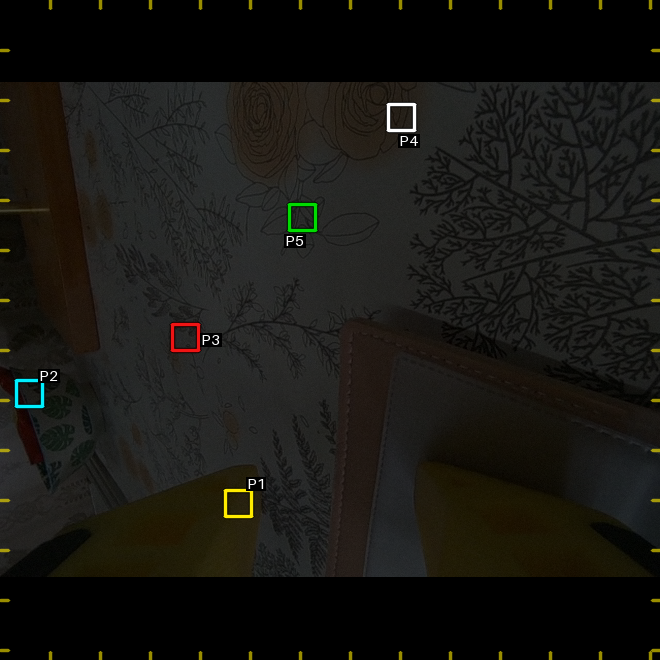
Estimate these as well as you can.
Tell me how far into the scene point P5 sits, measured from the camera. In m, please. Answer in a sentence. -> From where the picture was taken, point P5 is about 0.120 m away.
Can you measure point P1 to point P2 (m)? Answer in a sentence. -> A straight line from point P1 to point P2 would be 0.349 m long.
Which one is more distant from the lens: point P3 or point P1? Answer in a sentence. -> As for point P3 and point P1, the farther away is point P3.
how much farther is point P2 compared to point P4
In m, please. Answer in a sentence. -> Measured from the camera, point P2 sits behind point P4 by 0.243 m.
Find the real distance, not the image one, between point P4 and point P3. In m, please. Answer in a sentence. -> The distance of point P4 from point P3 is about 0.152 m.
